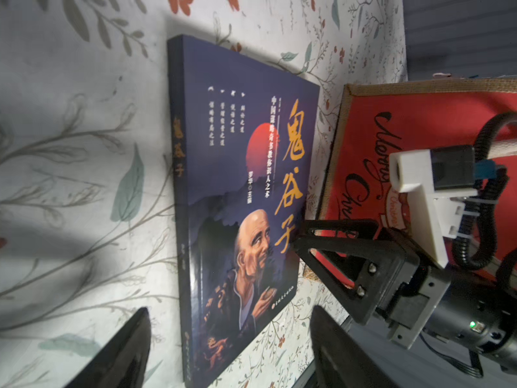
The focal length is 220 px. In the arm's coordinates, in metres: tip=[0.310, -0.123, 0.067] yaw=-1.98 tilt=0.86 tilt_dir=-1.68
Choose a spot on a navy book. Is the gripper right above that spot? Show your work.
Navy book: pixel (242, 107)
Spot straight below the gripper: (164, 270)
Error right in the picture ≈ 0.056 m
Error up in the picture ≈ 0.089 m
Picture right, in the arm's axes = (cos(yaw), sin(yaw)) = (cos(-1.98), sin(-1.98)) = (-0.398, -0.917)
Picture up, in the arm's axes = (-sin(yaw), cos(yaw)) = (0.917, -0.398)
Move = error right × picture right + error up × picture up = 0.056 × (-0.398, -0.917) + 0.089 × (0.917, -0.398) = (0.059, -0.087) m
New position = tip + move = (0.310, -0.123) + (0.059, -0.087) = (0.369, -0.210) m
Length of the move = √(0.059² + (-0.087)²) = 0.105 m
Lined up (within 0.02 m)? 0.105 ≥ 0.02, so no
